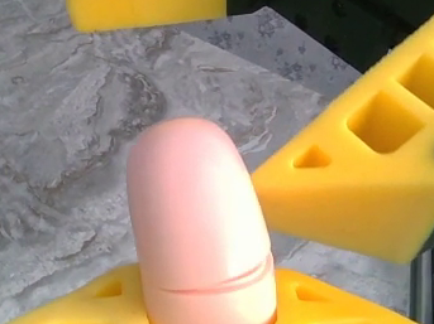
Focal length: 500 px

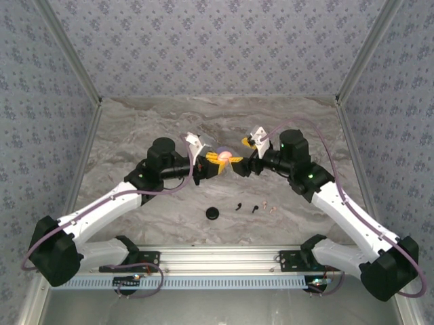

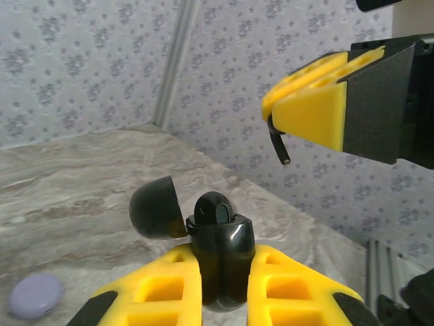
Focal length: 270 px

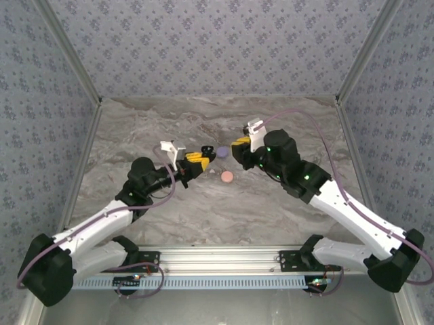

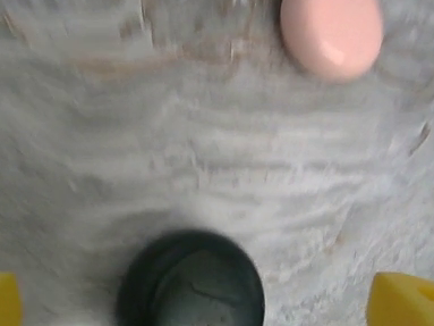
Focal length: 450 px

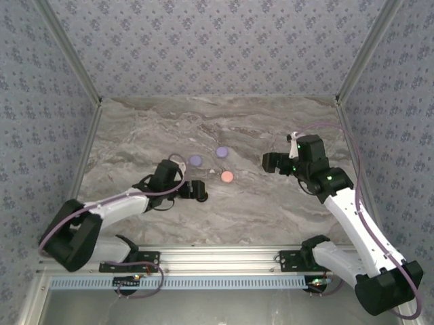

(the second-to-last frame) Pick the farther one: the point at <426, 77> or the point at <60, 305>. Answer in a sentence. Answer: Seen from the camera, of the point at <426, 77> and the point at <60, 305> the further one is the point at <426, 77>.
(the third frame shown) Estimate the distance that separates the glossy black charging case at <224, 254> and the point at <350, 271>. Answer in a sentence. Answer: A string stretched from the glossy black charging case at <224, 254> to the point at <350, 271> would measure 58.0 centimeters.
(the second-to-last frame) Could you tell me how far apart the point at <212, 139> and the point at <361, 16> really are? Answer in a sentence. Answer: A string stretched from the point at <212, 139> to the point at <361, 16> would measure 8.3 centimeters.
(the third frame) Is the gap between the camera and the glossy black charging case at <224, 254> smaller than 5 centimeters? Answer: No
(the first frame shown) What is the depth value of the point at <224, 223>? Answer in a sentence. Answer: In camera coordinates, the point at <224, 223> has a depth of 6.9 centimeters.
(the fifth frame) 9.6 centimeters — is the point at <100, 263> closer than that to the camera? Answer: No
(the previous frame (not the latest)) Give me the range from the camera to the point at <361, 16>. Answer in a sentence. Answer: From where the picture was taken, the point at <361, 16> is about 18.4 centimeters away.
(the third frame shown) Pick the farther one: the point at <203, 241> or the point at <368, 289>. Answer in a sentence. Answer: Between the point at <203, 241> and the point at <368, 289>, the object deeper in the scene is the point at <368, 289>.
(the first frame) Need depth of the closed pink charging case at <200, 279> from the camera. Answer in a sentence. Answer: The distance between the lens and the closed pink charging case at <200, 279> is 6.7 centimeters.
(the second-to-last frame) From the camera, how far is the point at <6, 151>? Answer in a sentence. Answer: The distance between the lens and the point at <6, 151> is 12.2 centimeters.
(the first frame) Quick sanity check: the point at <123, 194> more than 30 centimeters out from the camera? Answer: Yes
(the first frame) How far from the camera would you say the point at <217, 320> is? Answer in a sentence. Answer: From the lens, the point at <217, 320> is about 6.7 centimeters away.
